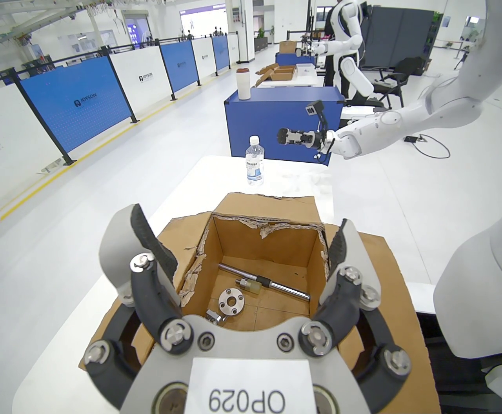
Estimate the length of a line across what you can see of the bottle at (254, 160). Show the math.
Actual size ~ 17.9 cm
Endpoints: (254, 135), (254, 184)
Size in pixels = 184 - 135 = 49 px
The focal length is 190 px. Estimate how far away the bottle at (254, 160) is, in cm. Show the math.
Depth = focal length * actual size / size in pixels = 190 * 17.9 / 49 = 69.4 cm
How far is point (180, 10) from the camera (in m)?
5.104
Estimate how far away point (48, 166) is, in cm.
222.0
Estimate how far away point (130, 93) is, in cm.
305.5
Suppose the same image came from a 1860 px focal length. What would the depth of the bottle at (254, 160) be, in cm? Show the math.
Depth = focal length * actual size / size in pixels = 1860 * 17.9 / 49 = 679.5 cm
